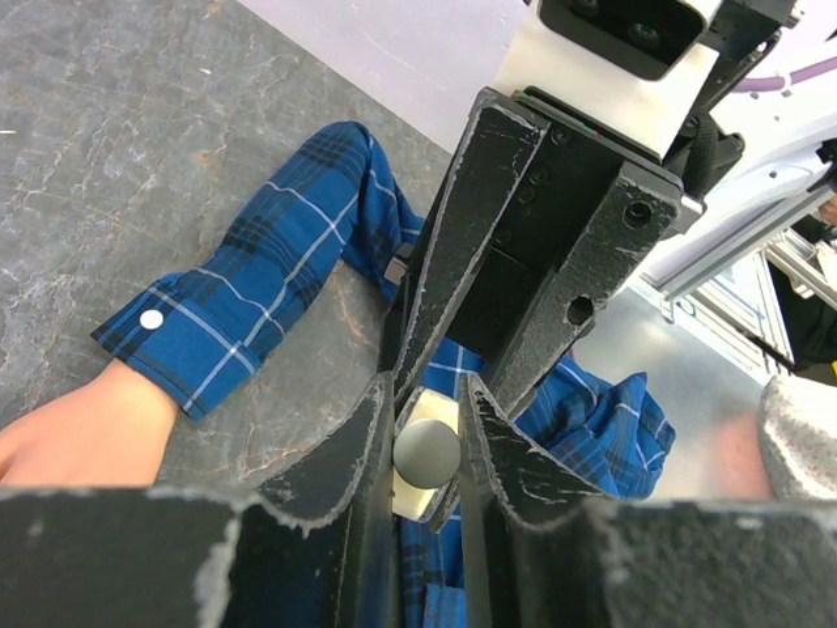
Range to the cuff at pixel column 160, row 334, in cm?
The depth is 33.9 cm.
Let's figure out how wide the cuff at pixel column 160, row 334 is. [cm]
My estimate is 5.2 cm.
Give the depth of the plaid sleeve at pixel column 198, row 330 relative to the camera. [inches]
Approximately 13.8 in.
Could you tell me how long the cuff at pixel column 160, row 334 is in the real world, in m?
Somewhere around 0.081 m.
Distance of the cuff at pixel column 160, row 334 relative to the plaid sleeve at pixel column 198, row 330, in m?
My estimate is 0.022 m.
